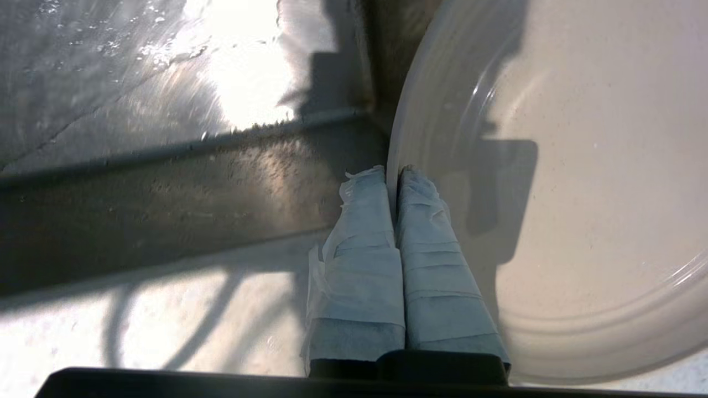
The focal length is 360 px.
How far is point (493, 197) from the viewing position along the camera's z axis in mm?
152

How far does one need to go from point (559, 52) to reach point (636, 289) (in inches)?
4.66

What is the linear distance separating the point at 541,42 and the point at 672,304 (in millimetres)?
140

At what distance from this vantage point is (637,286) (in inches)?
6.55

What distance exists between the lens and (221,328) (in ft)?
0.563

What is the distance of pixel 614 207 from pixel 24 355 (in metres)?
0.281

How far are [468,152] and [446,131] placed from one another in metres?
0.015

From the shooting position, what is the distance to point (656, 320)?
0.540ft

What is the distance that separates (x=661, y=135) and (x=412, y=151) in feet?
0.388

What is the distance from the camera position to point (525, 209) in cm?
15.7

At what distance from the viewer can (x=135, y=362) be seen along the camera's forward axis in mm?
172

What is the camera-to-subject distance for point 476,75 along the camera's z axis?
0.415 feet

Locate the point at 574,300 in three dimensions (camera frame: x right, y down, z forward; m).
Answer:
(0.103, 0.047, 0.165)

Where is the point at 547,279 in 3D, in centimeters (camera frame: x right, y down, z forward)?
(8.9, 3.7, 16.4)

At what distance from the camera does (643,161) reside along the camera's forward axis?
0.157 metres

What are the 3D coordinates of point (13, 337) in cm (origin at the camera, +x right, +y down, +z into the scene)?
(-15.6, 6.2, 16.0)

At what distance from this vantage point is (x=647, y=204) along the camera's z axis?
16.2 cm

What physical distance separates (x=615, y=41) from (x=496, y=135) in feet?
0.187
